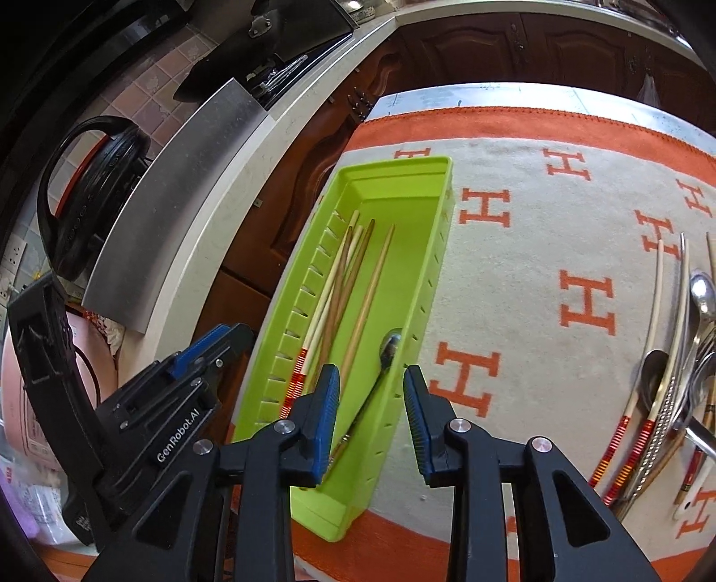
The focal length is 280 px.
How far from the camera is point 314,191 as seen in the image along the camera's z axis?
1.287 feet

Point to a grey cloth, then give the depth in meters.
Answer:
(537, 251), 0.183 meters

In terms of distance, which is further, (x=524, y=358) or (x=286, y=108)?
(x=286, y=108)

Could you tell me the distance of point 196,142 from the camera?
0.788 feet

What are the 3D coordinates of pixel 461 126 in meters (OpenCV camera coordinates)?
(0.111, -0.218, 0.268)

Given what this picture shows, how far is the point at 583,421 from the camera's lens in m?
0.127

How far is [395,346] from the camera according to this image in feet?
0.656

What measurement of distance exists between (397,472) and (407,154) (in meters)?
0.318

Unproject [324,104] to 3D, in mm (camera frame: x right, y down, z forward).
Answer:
(-75, -328, 352)

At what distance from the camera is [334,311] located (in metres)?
0.237

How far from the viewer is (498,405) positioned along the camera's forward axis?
0.159 meters

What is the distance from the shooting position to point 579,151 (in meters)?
0.188

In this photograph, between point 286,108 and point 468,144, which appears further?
point 286,108

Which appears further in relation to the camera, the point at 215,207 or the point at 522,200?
the point at 215,207

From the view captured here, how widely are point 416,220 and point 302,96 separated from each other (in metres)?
0.264

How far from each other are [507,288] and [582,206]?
112mm

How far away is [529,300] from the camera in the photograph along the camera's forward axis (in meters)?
0.175

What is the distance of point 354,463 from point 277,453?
0.464 ft
